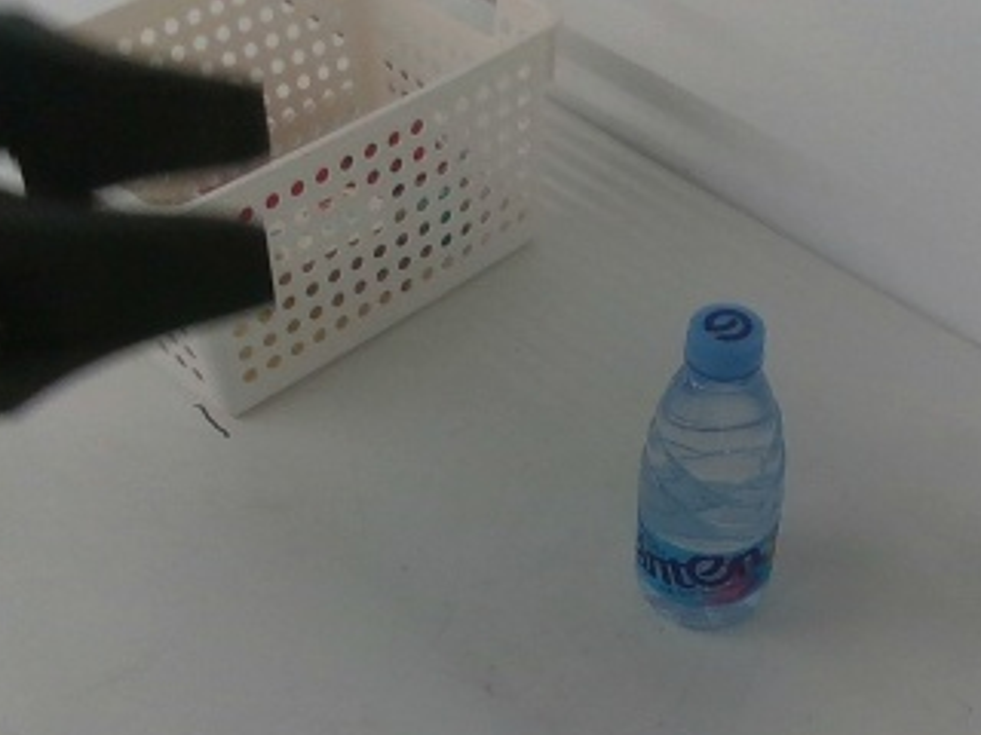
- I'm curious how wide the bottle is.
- 6.2 cm
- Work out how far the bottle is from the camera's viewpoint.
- 58.2 cm
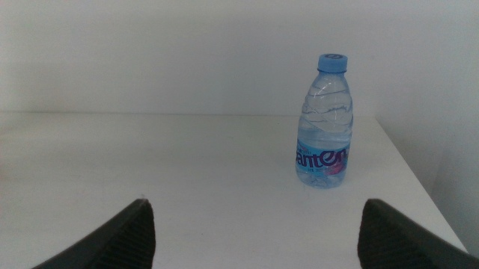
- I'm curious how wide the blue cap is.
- 3.1 cm
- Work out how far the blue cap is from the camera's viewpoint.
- 37.8 cm
